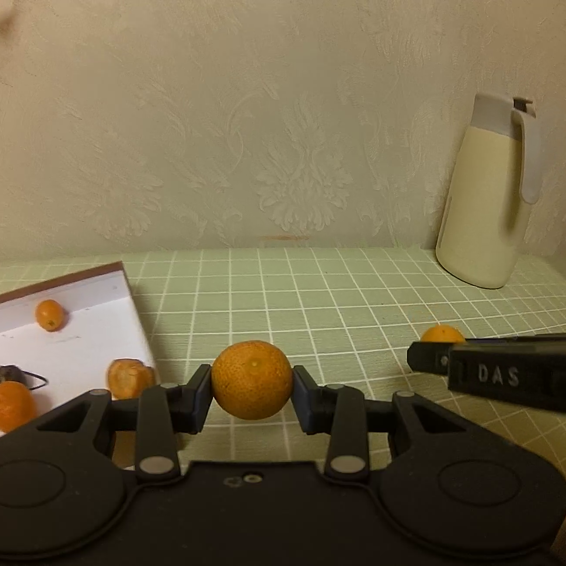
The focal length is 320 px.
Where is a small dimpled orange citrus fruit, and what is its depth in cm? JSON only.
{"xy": [252, 379], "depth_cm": 13.0}
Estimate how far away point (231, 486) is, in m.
0.06
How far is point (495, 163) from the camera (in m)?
0.29
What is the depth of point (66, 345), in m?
0.28
